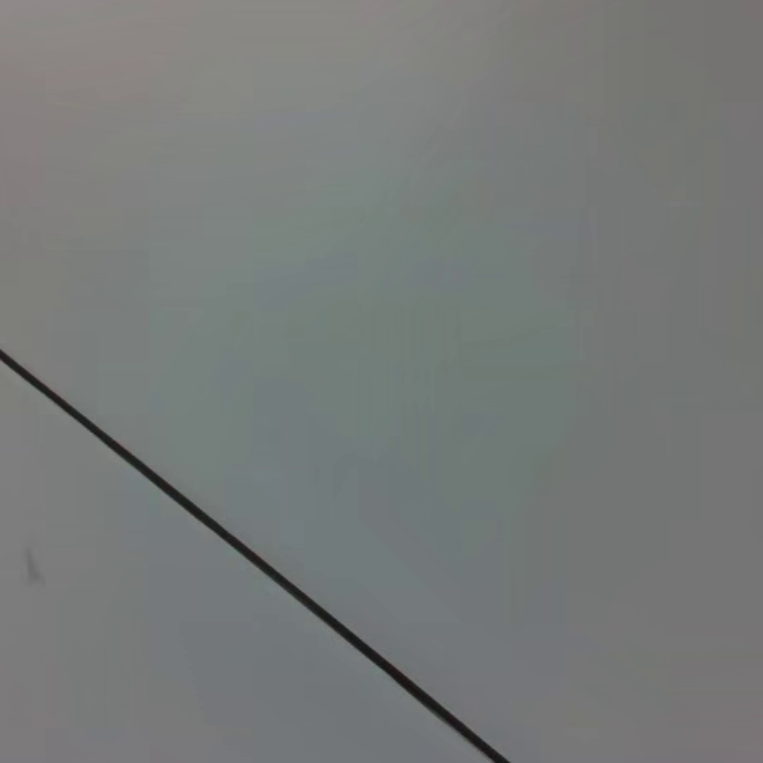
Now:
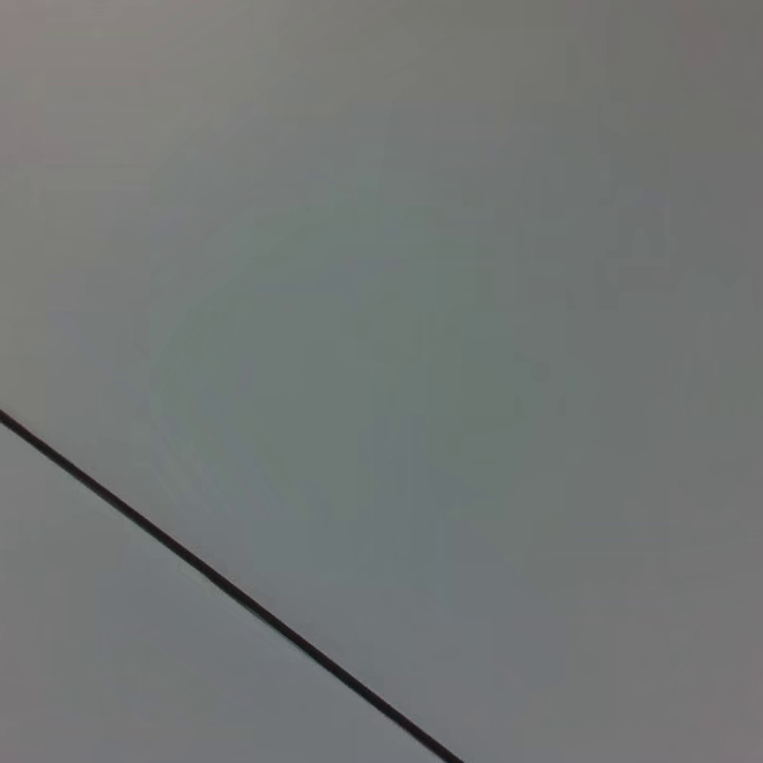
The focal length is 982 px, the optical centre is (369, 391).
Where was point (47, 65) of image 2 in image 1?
[242, 186]
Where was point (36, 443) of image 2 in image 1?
[232, 541]
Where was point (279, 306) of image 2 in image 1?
[458, 410]
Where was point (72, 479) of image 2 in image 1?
[265, 577]
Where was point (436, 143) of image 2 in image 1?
[612, 249]
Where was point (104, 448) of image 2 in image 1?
[295, 547]
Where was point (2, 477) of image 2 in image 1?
[201, 574]
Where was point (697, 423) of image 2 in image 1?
out of view
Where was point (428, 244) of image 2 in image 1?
[606, 348]
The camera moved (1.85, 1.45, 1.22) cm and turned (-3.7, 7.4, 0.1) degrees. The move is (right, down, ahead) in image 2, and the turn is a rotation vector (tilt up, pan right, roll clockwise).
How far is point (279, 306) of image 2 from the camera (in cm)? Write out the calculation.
Match in image 1: (458, 410)
Lens distortion: small
Corrected for the turn = (458, 410) rotated by (3.7, -7.4, -0.1) degrees = (331, 346)
Parallax in x = 331 − 279 = 52 px
Pixels from centre = 331 − 369 = -38 px
Depth = (focal length × move right − pixels from centre × move ahead) / parallax = (982 × 1.85 − (-38) × 1.22) / 52 = (1816.7 − (-46.36)) / 52 = 1863.06 / 52 = 35.8 cm
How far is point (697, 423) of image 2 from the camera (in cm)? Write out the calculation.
Match in image 1: out of view, so can't triangulate
Depth ≈ 34.5 cm
